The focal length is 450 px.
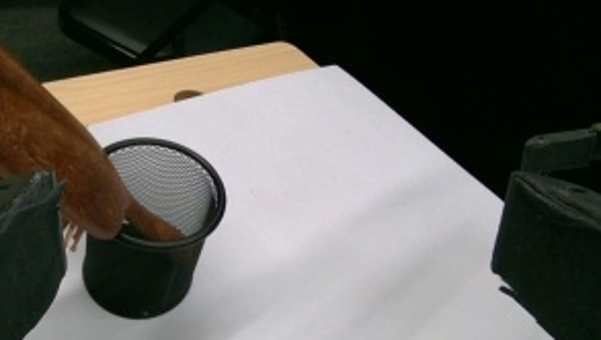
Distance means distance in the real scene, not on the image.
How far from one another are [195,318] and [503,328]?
11.64 inches

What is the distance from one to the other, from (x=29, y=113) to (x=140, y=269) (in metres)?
0.121

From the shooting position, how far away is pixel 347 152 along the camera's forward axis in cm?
53.9

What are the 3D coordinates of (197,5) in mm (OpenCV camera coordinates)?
(-186, -297, 793)

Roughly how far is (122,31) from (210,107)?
0.542m

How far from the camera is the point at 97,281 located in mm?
284

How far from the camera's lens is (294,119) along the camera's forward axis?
54.5 cm

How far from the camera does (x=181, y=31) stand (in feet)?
2.714

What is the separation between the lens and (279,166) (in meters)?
0.477

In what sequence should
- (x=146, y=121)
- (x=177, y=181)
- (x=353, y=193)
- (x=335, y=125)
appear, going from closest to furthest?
(x=177, y=181) < (x=146, y=121) < (x=353, y=193) < (x=335, y=125)

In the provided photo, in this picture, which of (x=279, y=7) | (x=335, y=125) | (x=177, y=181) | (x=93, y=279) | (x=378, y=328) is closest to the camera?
(x=93, y=279)

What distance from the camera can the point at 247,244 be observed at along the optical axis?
389 mm

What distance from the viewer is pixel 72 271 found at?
0.308 meters

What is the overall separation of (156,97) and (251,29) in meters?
0.660

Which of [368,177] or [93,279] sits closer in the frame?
[93,279]

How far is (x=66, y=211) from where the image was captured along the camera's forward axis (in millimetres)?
186

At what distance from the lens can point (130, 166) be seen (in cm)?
29.8

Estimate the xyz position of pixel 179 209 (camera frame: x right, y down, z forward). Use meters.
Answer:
(-0.093, 0.031, 0.333)

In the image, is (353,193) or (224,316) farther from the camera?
(353,193)

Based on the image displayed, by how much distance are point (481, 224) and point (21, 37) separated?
1.537 m

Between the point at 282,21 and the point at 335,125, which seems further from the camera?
the point at 282,21

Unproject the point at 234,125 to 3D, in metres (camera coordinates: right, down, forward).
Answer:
(-0.074, -0.049, 0.495)

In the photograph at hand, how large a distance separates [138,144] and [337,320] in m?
0.215
